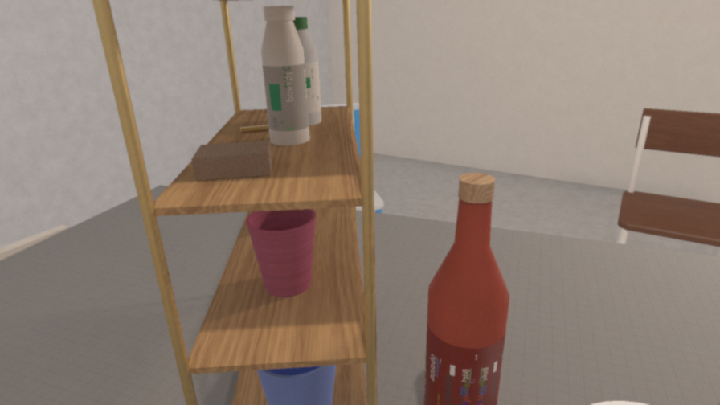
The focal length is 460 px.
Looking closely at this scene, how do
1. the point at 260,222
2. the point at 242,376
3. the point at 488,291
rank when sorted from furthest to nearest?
1. the point at 242,376
2. the point at 260,222
3. the point at 488,291

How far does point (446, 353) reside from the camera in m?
0.431

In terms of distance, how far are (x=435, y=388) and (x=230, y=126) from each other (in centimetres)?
38.3

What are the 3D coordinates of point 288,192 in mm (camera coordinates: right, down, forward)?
(-56, -8, 358)

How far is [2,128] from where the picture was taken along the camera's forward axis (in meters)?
2.155

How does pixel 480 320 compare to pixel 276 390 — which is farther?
pixel 276 390

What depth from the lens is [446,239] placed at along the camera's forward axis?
3.059 ft

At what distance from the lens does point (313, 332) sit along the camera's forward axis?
434 mm

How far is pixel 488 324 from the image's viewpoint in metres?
0.409

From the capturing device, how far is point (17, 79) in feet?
7.122

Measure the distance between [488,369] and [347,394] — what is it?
20.0 cm

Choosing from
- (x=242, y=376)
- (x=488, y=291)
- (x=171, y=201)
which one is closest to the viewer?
(x=171, y=201)

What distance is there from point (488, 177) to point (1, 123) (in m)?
2.529

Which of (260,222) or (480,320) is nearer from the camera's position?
(480,320)

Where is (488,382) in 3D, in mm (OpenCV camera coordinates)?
(124, 172, 439)

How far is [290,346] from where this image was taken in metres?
0.417

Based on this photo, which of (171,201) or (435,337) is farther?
(435,337)

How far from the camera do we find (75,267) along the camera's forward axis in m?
0.870

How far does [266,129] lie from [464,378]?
34.3cm

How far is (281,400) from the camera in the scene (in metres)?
0.464

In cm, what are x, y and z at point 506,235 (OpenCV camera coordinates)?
(30.2, 6.7, 94.5)

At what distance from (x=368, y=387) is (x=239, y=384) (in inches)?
9.40

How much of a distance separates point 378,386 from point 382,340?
0.088 m
